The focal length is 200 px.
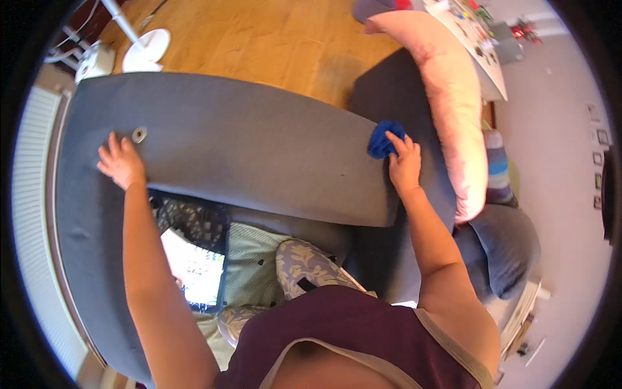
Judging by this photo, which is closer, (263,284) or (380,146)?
(380,146)

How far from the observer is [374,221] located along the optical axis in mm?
447

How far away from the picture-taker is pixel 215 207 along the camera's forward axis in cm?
51.3

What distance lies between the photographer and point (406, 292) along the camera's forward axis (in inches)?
19.76

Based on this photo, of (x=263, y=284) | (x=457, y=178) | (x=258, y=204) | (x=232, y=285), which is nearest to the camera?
(x=258, y=204)

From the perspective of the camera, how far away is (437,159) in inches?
20.15

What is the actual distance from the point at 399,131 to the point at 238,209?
1.544 feet

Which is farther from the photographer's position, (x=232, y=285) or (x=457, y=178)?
(x=232, y=285)

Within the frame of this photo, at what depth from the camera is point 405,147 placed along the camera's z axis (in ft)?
1.290

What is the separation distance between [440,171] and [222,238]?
68.2 centimetres

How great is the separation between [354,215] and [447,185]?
354mm

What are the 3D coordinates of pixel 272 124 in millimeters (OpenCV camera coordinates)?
(-81, -136, 347)

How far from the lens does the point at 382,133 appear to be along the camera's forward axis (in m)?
0.414

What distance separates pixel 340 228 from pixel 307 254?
0.143 m

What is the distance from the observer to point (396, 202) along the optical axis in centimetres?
46.9

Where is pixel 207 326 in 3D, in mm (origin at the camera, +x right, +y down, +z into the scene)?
(-417, 499, 557)

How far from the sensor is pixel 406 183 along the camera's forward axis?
388 mm

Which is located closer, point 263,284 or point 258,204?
point 258,204

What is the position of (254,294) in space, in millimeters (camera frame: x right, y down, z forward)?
(-209, 334, 598)

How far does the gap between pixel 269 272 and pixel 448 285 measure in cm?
55.2

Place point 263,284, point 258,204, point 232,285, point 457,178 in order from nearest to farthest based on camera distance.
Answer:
point 258,204, point 457,178, point 232,285, point 263,284

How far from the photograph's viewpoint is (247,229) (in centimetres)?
57.2

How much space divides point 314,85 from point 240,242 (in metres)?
0.901
